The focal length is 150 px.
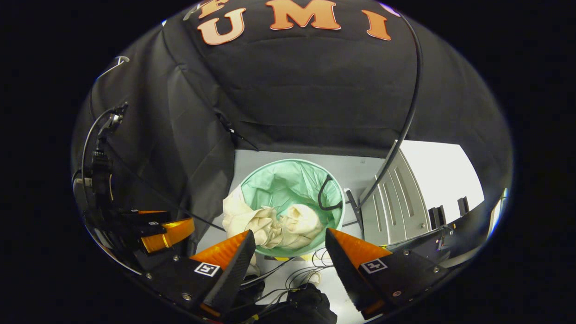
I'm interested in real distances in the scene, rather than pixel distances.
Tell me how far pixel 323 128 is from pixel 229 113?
2.114ft

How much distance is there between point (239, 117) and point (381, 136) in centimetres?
105.5

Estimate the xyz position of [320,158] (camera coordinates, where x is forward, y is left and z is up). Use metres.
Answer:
(1.092, -0.246, 0.034)

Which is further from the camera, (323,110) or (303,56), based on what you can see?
(323,110)

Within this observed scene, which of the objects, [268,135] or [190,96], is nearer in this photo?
[190,96]

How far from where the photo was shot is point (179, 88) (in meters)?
0.621

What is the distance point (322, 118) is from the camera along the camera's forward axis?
2.963ft

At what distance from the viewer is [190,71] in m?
0.589

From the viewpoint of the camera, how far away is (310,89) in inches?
29.56

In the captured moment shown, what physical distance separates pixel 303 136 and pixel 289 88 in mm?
400

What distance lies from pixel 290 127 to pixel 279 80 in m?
0.367

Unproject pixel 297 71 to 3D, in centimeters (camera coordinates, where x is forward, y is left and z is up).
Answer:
(66.5, -5.5, 56.0)

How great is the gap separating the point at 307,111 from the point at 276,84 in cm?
27.8

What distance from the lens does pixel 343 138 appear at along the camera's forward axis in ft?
3.330

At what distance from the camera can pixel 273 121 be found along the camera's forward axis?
0.939 m

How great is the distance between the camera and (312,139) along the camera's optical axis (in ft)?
3.412

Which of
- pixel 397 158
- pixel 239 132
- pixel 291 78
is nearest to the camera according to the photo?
pixel 397 158

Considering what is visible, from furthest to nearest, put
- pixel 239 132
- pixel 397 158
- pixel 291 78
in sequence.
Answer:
1. pixel 239 132
2. pixel 291 78
3. pixel 397 158

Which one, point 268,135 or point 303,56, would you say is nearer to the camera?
point 303,56

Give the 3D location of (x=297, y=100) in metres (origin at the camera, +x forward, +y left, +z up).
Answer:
(0.811, -0.057, 0.418)

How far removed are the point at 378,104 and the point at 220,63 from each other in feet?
3.302

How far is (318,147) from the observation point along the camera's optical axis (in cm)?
110.8

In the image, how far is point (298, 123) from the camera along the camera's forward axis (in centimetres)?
94.2
